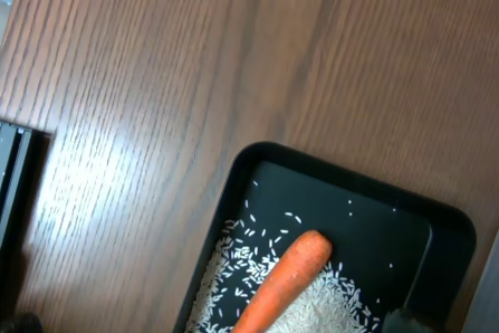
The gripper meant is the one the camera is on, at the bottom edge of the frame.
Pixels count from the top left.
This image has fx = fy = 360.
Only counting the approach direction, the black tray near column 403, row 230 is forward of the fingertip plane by 18.7 centimetres.
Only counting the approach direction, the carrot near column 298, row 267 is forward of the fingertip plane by 15.6 centimetres.
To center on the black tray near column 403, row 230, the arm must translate right.
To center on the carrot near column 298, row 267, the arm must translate right.
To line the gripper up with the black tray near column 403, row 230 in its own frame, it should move 15.7 centimetres to the right and 8.0 centimetres down.
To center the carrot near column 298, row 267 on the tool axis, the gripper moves 6.5 centimetres to the right and 9.5 centimetres down.
